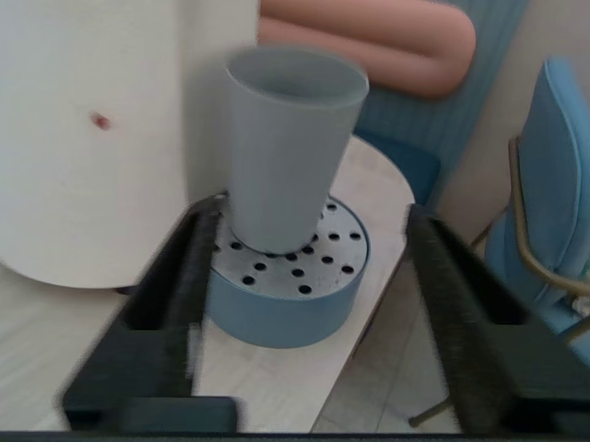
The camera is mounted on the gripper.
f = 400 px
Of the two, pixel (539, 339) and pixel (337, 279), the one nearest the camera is pixel (539, 339).
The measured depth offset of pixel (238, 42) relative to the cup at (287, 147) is 34 mm.
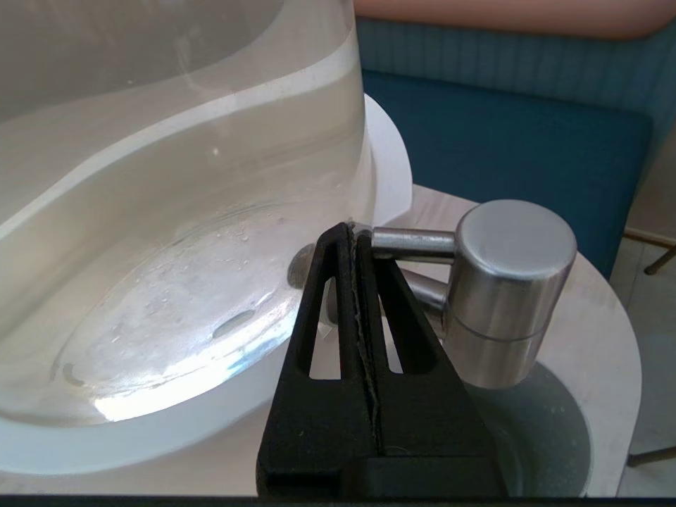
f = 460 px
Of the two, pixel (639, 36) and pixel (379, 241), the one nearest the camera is pixel (379, 241).
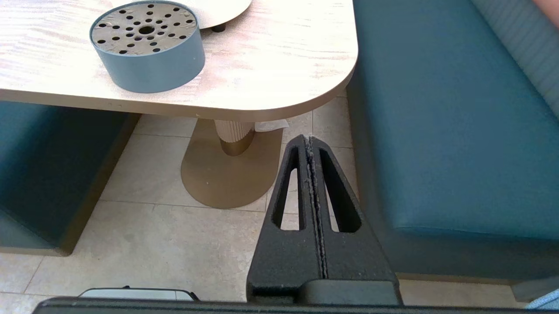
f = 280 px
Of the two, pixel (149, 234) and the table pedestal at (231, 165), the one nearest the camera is pixel (149, 234).
